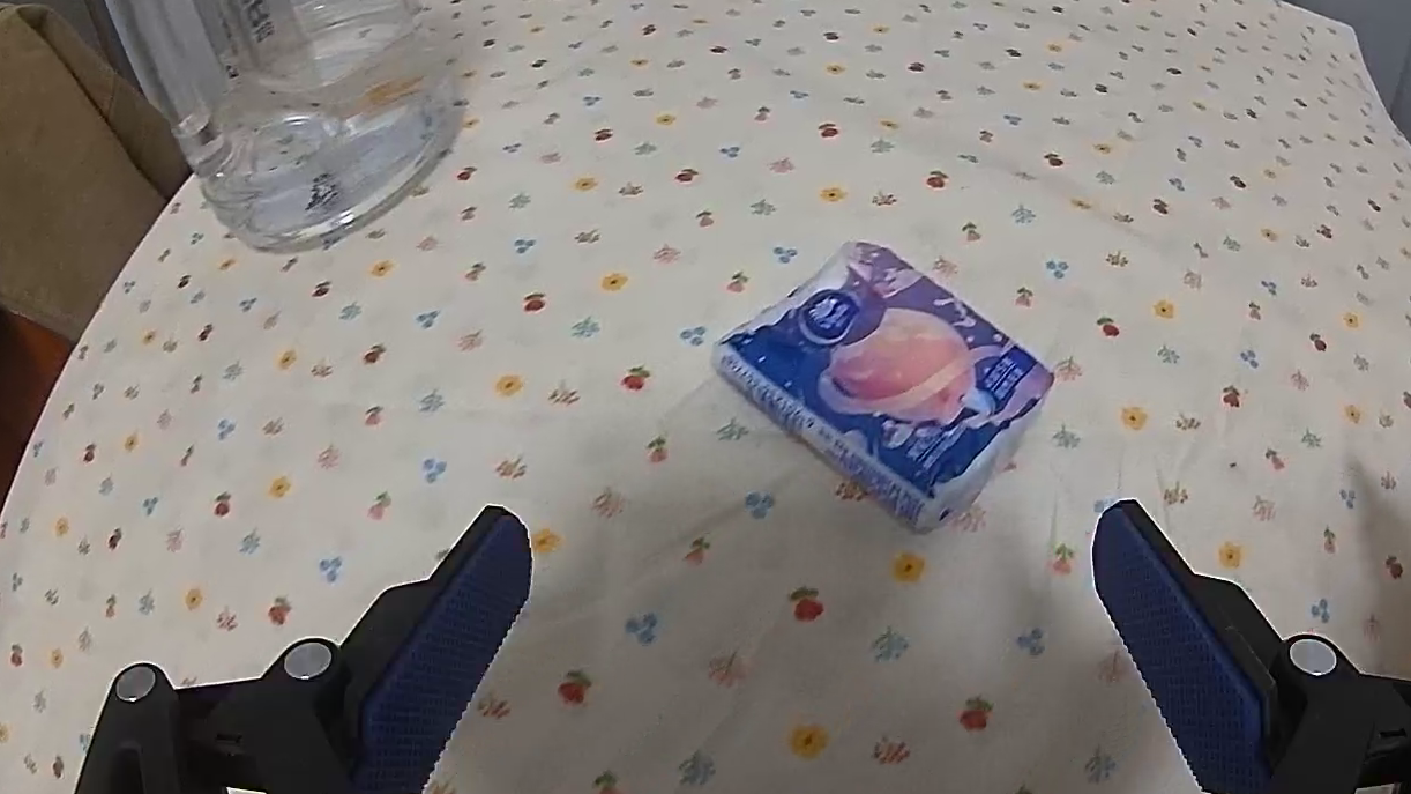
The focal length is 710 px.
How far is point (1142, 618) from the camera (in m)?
0.090
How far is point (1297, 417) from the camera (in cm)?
18.7
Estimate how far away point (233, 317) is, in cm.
20.4
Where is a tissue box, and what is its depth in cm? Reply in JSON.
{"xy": [868, 362], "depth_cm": 17.7}
